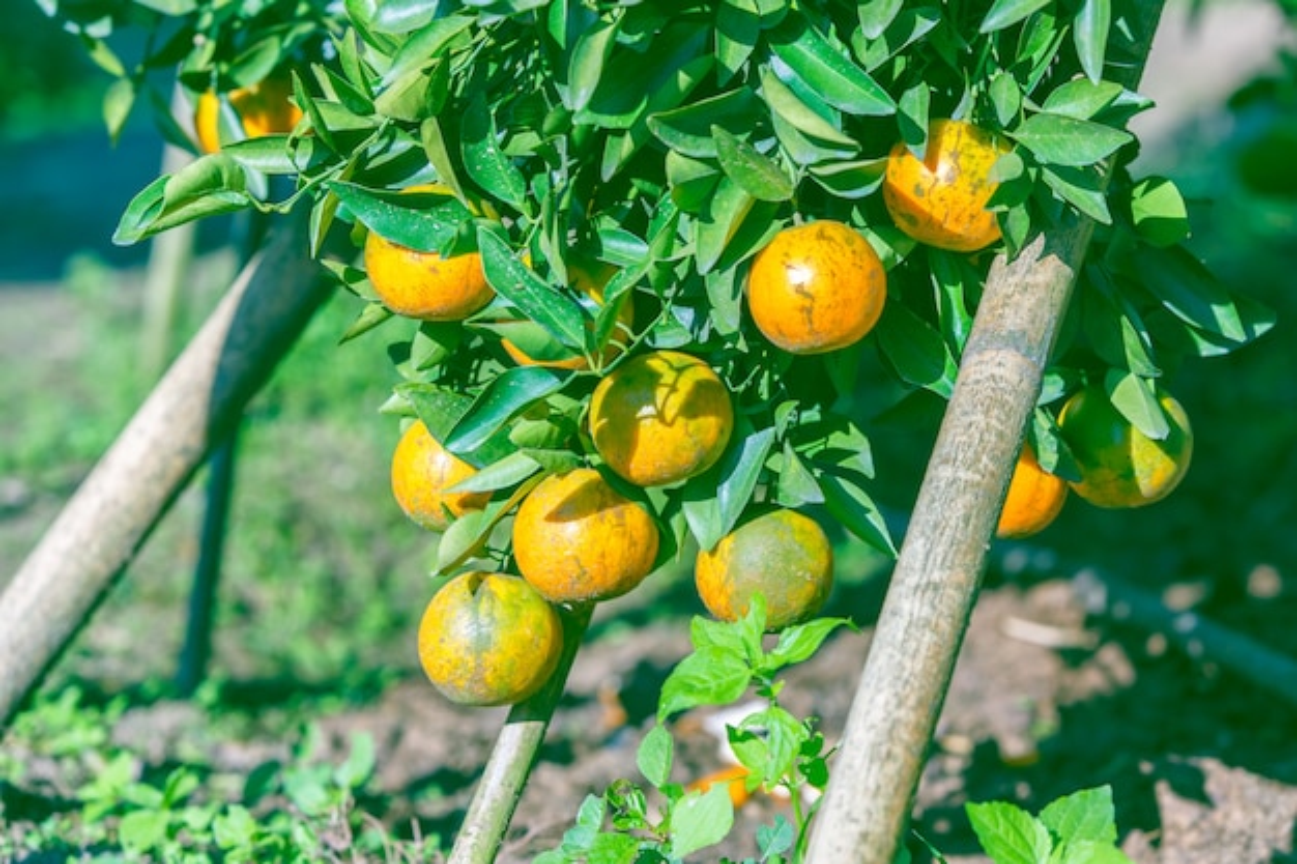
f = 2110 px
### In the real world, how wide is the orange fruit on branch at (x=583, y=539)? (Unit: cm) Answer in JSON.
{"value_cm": 6.9}

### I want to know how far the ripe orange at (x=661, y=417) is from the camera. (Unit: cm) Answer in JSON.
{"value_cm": 95.7}

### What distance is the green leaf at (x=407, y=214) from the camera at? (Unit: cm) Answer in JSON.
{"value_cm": 98.7}

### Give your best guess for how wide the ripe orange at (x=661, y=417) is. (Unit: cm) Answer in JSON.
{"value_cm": 6.6}

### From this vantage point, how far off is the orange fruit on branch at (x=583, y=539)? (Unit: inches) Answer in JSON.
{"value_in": 39.0}

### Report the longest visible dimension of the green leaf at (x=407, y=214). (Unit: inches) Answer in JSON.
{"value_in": 2.6}

